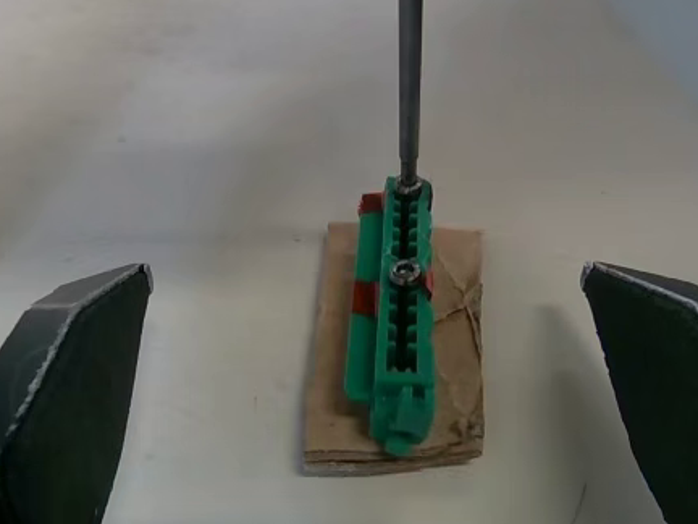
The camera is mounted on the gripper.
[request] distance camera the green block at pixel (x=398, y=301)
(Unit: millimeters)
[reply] 98 mm.
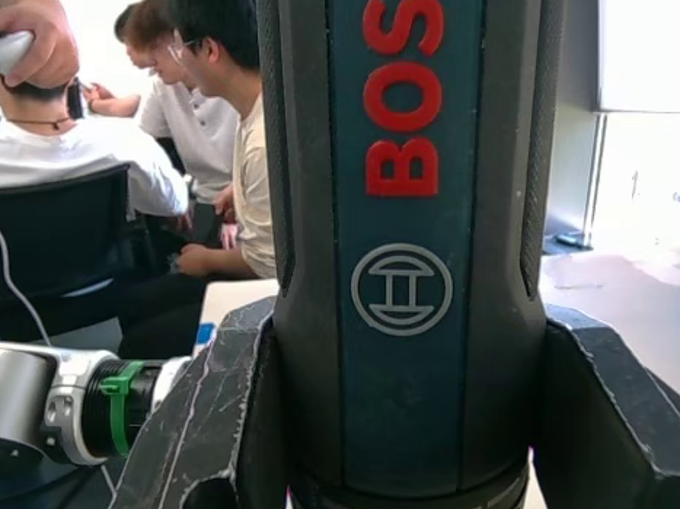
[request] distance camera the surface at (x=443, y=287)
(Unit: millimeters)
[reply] 67 mm.
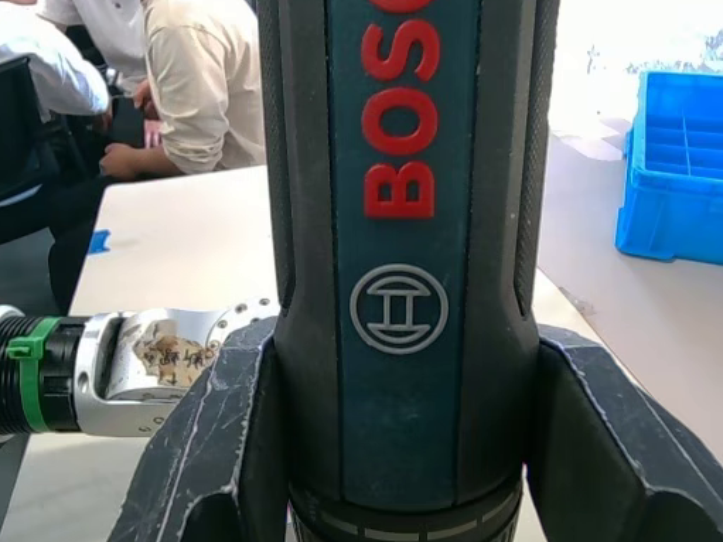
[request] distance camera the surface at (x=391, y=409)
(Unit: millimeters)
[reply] 72 mm.
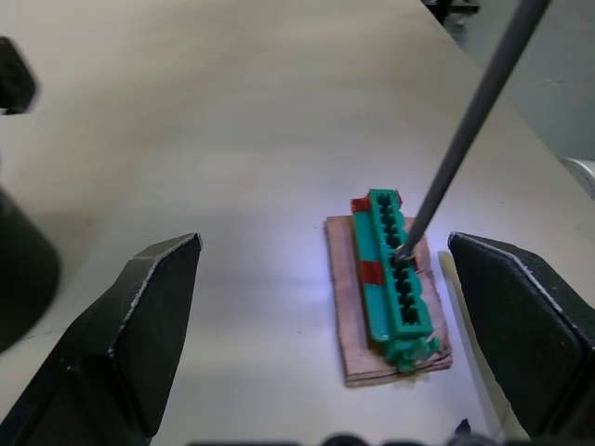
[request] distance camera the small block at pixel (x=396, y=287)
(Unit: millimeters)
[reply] 88 mm.
